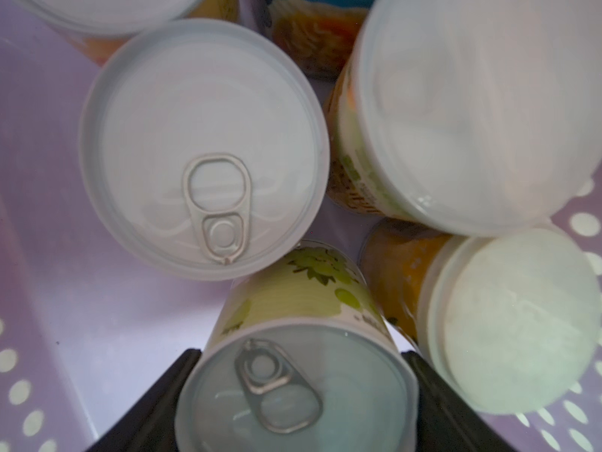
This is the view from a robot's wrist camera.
The estimated depth of the surface at (126, 149) from the camera is 3.0 in.
From the viewpoint of this photo, the green-labelled pull-tab can at (291, 390) is 2.7 in away.
Looking at the surface at (536, 347) and the surface at (516, 132), the camera sits closer to the surface at (516, 132).
distance from the surface at (489, 434) to the green-labelled pull-tab can at (291, 390) is roughly 1.9 in
From the surface at (126, 149) to the surface at (227, 223) it is 1.4 in.
